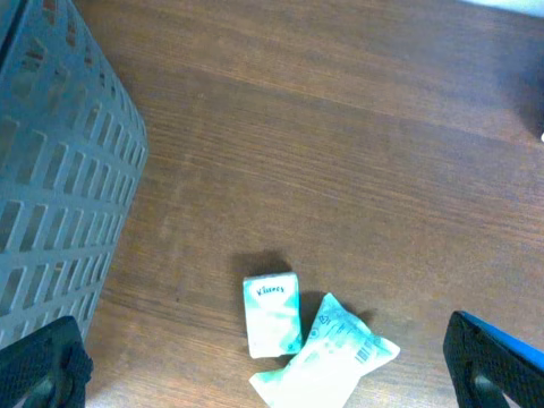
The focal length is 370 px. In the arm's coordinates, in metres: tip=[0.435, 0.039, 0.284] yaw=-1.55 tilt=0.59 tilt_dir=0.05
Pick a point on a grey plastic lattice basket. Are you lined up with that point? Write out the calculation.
Grey plastic lattice basket: pixel (5, 194)
Going straight down, the gripper lands at: (270, 275)
Gap right in the image ~ -0.128 m
Gap up in the image ~ 0.049 m
Image right, in the arm's axes = (cos(yaw), sin(yaw)) = (cos(-1.55), sin(-1.55)) = (0.021, -1.000)
Image up, in the arm's axes = (-sin(yaw), cos(yaw)) = (1.000, 0.021)
Move = gap right * image right + gap up * image up = -0.128 * (0.021, -1.000) + 0.049 * (1.000, 0.021) = (0.046, 0.129) m
Target = tip + move = (0.435, 0.039) + (0.046, 0.129) = (0.481, 0.168) m
Length of the move = sqrt(0.046**2 + 0.129**2) = 0.137 m
Lined up (within 0.02 m)? 0.137 >= 0.02, so no
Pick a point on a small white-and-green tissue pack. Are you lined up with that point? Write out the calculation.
Small white-and-green tissue pack: pixel (273, 315)
Going straight down, the gripper lands at: (270, 275)
Gap right in the image ~ 0.004 m
Gap up in the image ~ -0.037 m
Image right, in the arm's axes = (cos(yaw), sin(yaw)) = (cos(-1.55), sin(-1.55)) = (0.021, -1.000)
Image up, in the arm's axes = (-sin(yaw), cos(yaw)) = (1.000, 0.021)
Move = gap right * image right + gap up * image up = 0.004 * (0.021, -1.000) + (-0.037) * (1.000, 0.021) = (-0.037, -0.005) m
Target = tip + move = (0.435, 0.039) + (-0.037, -0.005) = (0.398, 0.034) m
Length of the move = sqrt((-0.037)**2 + (-0.005)**2) = 0.037 m
Lined up (within 0.02 m)? 0.037 >= 0.02, so no
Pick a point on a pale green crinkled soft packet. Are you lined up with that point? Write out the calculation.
Pale green crinkled soft packet: pixel (328, 357)
Going straight down, the gripper lands at: (270, 275)
Gap right in the image ~ 0.056 m
Gap up in the image ~ -0.077 m
Image right, in the arm's axes = (cos(yaw), sin(yaw)) = (cos(-1.55), sin(-1.55)) = (0.021, -1.000)
Image up, in the arm's axes = (-sin(yaw), cos(yaw)) = (1.000, 0.021)
Move = gap right * image right + gap up * image up = 0.056 * (0.021, -1.000) + (-0.077) * (1.000, 0.021) = (-0.076, -0.058) m
Target = tip + move = (0.435, 0.039) + (-0.076, -0.058) = (0.359, -0.019) m
Length of the move = sqrt((-0.076)**2 + (-0.058)**2) = 0.096 m
Lined up (within 0.02 m)? 0.096 >= 0.02, so no
